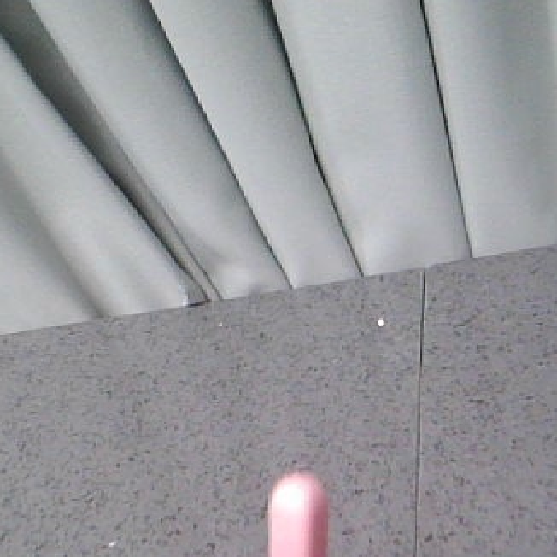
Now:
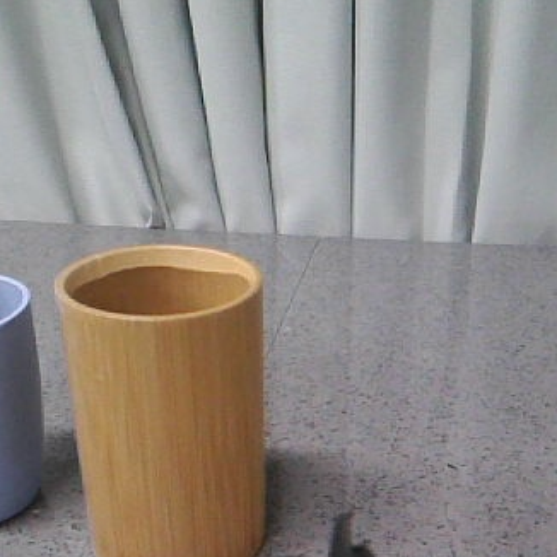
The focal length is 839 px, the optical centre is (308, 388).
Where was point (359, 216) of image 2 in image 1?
[478, 227]
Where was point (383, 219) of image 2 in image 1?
[515, 223]
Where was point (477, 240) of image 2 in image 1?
out of view
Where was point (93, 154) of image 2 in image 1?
[86, 228]
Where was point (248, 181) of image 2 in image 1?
[305, 220]
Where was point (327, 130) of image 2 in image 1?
[404, 125]
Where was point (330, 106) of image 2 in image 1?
[402, 90]
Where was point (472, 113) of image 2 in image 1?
out of view
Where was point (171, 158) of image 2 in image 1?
[190, 216]
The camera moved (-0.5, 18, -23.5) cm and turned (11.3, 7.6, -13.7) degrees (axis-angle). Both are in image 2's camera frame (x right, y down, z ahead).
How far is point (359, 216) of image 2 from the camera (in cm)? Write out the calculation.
Match in image 1: (478, 227)
Lens distortion: small
Without the rotation = (478, 227) rotated by (-11.3, -7.6, 13.7) degrees = (376, 425)
Shift in y = 425 - 216 = 209 px
Pixels from centre = 425 - 388 = 37 px
Depth = (focal length * move down - pixels from centre * move ahead) / shift = (839 * 18 - 37 * (-23.5)) / 209 = (15102 - (-869.5)) / 209 = 15971.5 / 209 = 76.4 cm
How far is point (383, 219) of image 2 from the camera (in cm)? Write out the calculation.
Match in image 1: (515, 223)
Lens distortion: small
Without the rotation = (515, 223) rotated by (-11.3, -7.6, 13.7) degrees = (411, 430)
Shift in y = 430 - 219 = 211 px
Pixels from centre = 430 - 388 = 42 px
Depth = (focal length * move down - pixels from centre * move ahead) / shift = (839 * 18 - 42 * (-23.5)) / 211 = (15102 - (-987)) / 211 = 16089 / 211 = 76.3 cm
